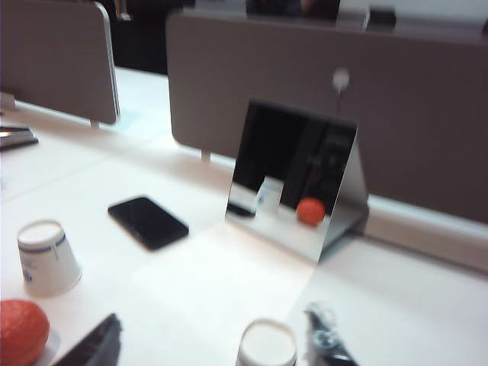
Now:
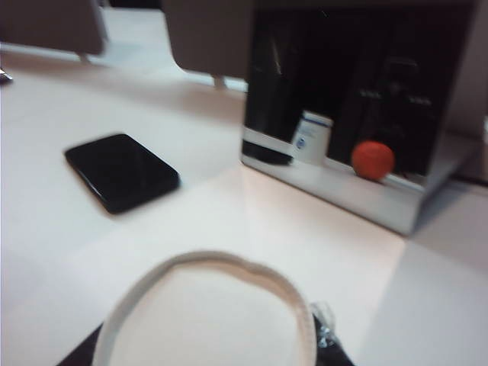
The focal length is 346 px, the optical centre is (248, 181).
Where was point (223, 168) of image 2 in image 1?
[213, 222]
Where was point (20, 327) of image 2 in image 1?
[115, 311]
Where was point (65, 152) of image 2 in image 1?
[108, 209]
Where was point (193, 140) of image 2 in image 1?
[192, 202]
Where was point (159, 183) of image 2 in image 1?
[177, 232]
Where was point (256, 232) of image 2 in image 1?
[236, 262]
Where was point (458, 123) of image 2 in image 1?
[353, 199]
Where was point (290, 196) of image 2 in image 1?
[255, 241]
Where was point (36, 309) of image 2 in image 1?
[122, 302]
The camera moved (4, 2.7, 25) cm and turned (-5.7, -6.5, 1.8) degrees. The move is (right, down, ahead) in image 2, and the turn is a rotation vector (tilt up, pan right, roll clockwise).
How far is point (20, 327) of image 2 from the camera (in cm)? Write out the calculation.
Same point in image 1: (115, 311)
Lens distortion: small
Corrected for the turn = (115, 311) rotated by (5.7, 6.5, -1.8) degrees = (165, 272)
Disparity in x = 165 - 20 = 145 px
Pixels from centre = 165 - 248 = -83 px
Depth = (focal length * move right - pixels from centre * move ahead) / disparity = (346 * 4 - (-83) * 25) / 145 = (1384 - (-2075)) / 145 = 3459 / 145 = 23.9 cm
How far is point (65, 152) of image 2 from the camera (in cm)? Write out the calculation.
Same point in image 1: (108, 209)
Lens distortion: small
Corrected for the turn = (108, 209) rotated by (5.7, 6.5, -1.8) degrees = (153, 178)
Disparity in x = 153 - 65 = 88 px
Pixels from centre = 153 - 248 = -95 px
Depth = (focal length * move right - pixels from centre * move ahead) / disparity = (346 * 4 - (-95) * 25) / 88 = (1384 - (-2375)) / 88 = 3759 / 88 = 42.7 cm
